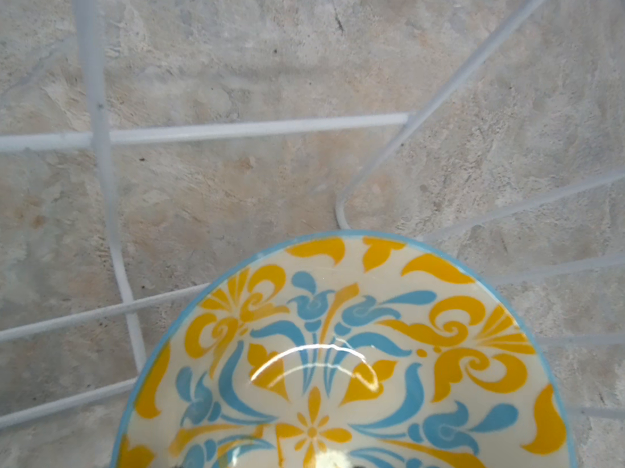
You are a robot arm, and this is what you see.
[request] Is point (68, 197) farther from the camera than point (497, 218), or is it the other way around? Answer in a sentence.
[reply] As for point (68, 197) and point (497, 218), the farther away is point (497, 218).
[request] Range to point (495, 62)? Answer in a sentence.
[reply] By my estimate, point (495, 62) is 12 inches from the camera.
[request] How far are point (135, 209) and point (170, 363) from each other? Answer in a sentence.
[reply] The straight-line distance between point (135, 209) and point (170, 363) is 4 inches.
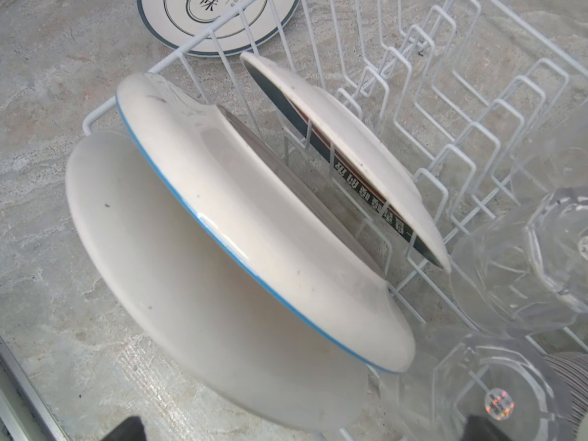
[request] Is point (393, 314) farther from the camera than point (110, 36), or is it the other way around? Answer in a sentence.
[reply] As for point (393, 314) and point (110, 36), the farther away is point (110, 36).
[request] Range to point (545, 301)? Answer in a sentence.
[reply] By my estimate, point (545, 301) is 7 inches from the camera.
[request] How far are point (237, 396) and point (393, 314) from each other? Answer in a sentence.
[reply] The straight-line distance between point (237, 396) and point (393, 314) is 3 inches.
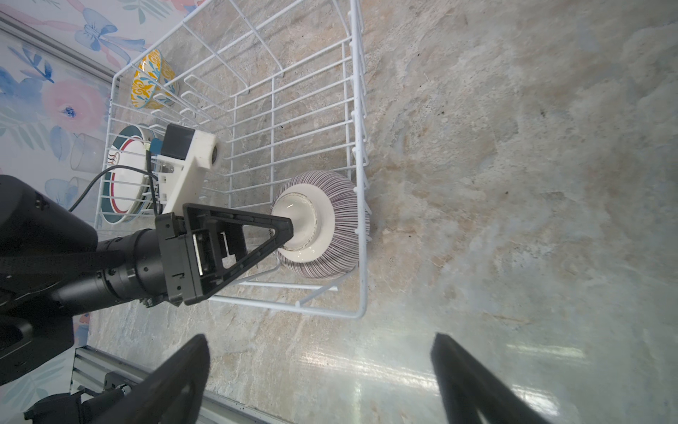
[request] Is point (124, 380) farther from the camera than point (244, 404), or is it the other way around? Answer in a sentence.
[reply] As for point (124, 380) and point (244, 404), the farther away is point (124, 380).
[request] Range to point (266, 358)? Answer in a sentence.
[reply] By my estimate, point (266, 358) is 12 inches from the camera.
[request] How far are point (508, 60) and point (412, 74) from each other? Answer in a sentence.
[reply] The straight-line distance between point (508, 60) and point (412, 74) is 3 inches.
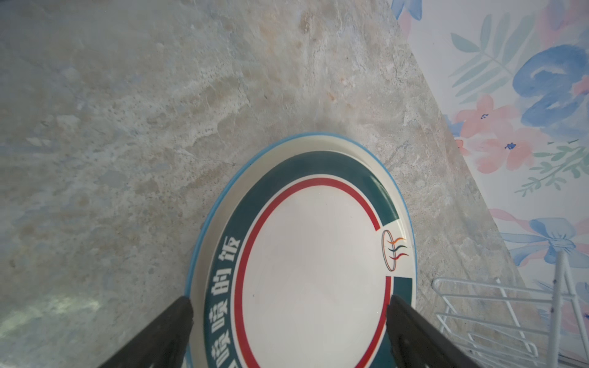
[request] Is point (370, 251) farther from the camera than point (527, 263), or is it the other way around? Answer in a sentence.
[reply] As for point (370, 251) and point (527, 263), the farther away is point (527, 263).
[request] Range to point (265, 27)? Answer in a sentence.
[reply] By my estimate, point (265, 27) is 7 inches from the camera.
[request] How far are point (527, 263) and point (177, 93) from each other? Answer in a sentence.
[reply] The straight-line distance between point (527, 263) and point (177, 93) is 29 inches.
